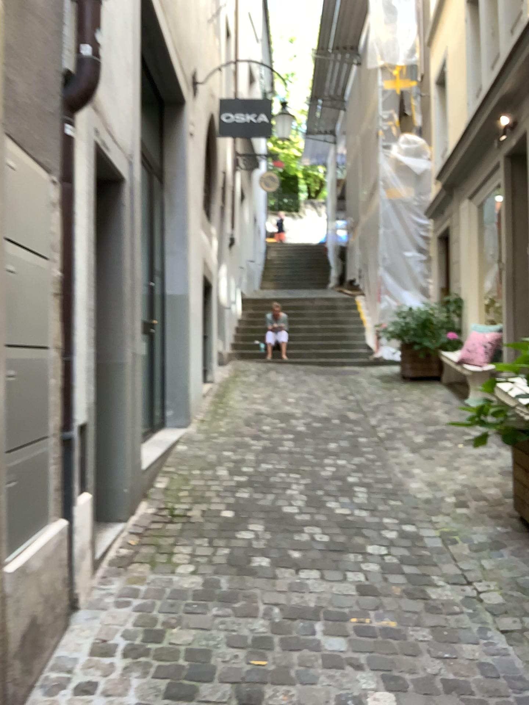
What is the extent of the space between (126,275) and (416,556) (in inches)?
87.9

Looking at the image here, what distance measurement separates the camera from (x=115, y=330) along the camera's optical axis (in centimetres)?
343

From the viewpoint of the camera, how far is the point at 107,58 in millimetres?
3260

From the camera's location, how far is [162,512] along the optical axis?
346cm

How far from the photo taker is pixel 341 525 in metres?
3.34

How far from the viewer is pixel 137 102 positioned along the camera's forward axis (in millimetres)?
3607

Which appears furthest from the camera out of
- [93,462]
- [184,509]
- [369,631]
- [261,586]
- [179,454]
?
[179,454]

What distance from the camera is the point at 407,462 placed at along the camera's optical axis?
455 centimetres

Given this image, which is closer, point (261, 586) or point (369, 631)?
point (369, 631)

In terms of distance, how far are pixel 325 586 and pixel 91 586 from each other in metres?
1.02

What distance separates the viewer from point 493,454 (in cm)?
457

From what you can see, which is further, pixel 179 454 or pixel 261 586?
pixel 179 454

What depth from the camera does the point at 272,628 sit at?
90.4 inches

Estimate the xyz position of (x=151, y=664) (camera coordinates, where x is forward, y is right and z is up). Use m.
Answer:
(2.04, -0.39, -1.08)

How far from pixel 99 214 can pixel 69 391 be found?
1.40 metres

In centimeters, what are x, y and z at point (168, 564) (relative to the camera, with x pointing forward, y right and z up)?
(281, -46, -101)

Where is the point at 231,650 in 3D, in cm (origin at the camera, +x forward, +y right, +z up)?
(214, -12, -108)

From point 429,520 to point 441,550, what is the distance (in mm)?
405

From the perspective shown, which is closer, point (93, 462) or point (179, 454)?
point (93, 462)

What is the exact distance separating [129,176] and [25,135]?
1.57 m

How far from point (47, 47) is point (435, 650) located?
2.62 metres

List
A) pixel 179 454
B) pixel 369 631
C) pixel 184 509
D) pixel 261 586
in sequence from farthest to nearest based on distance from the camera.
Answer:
1. pixel 179 454
2. pixel 184 509
3. pixel 261 586
4. pixel 369 631

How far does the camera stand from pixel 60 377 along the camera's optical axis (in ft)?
7.41
